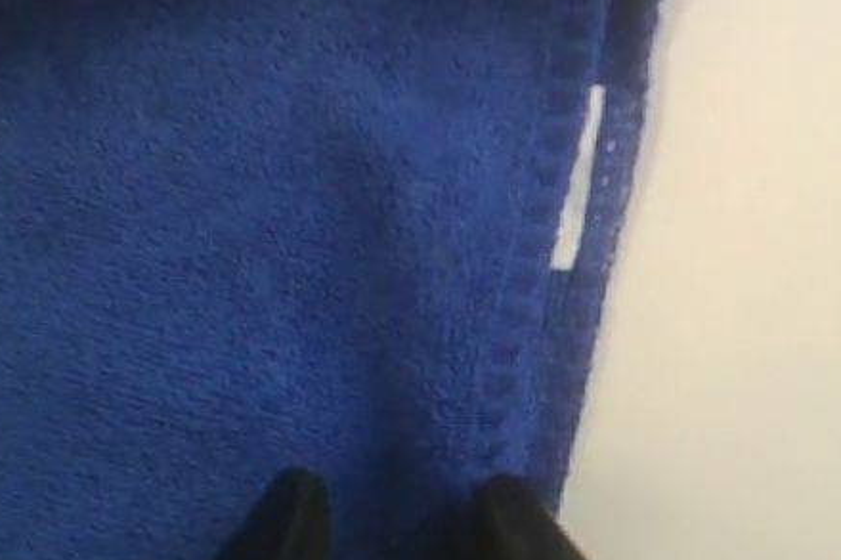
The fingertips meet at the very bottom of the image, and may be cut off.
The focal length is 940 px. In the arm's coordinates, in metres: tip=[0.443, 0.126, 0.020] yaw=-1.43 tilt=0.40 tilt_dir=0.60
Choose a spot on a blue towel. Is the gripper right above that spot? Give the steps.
Blue towel: pixel (180, 169)
Going straight down, the gripper lands at: (405, 524)
Gap right in the image ≈ -0.035 m
Gap up in the image ≈ 0.049 m
Image right, in the arm's axes = (cos(yaw), sin(yaw)) = (cos(-1.43), sin(-1.43)) = (0.140, -0.990)
Image up, in the arm's axes = (-sin(yaw), cos(yaw)) = (0.990, 0.140)
Move = gap right * image right + gap up * image up = -0.035 * (0.140, -0.990) + 0.049 * (0.990, 0.140) = (0.044, 0.042) m
Goal = tip + move = (0.443, 0.126) + (0.044, 0.042) = (0.487, 0.168) m
Length of the move = sqrt(0.044^2 + 0.042^2) = 0.061 m
Lined up (within 0.02 m)? 0.061 >= 0.02, so no
